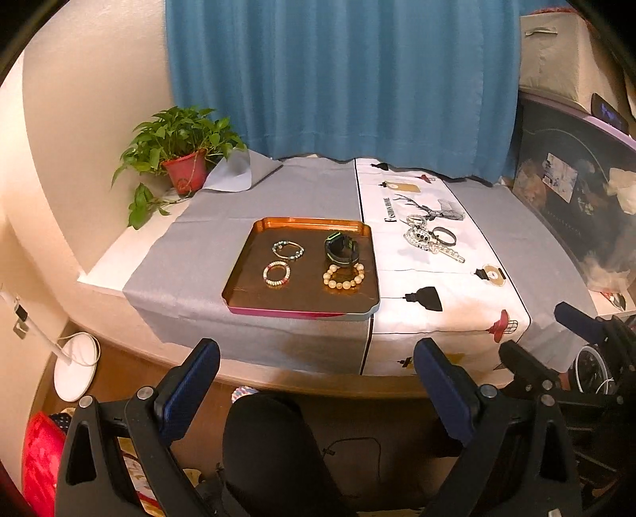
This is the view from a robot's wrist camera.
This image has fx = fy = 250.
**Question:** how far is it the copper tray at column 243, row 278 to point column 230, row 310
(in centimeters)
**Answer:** 7.8cm

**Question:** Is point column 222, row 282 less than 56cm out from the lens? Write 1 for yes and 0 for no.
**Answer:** 1

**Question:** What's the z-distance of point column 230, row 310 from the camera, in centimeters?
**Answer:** 36.7cm or so.

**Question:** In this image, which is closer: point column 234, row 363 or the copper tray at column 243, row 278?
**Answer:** Should be the copper tray at column 243, row 278.

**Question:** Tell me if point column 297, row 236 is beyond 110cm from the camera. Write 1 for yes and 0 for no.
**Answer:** 0

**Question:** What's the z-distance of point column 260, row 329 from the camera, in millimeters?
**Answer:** Approximately 391mm.

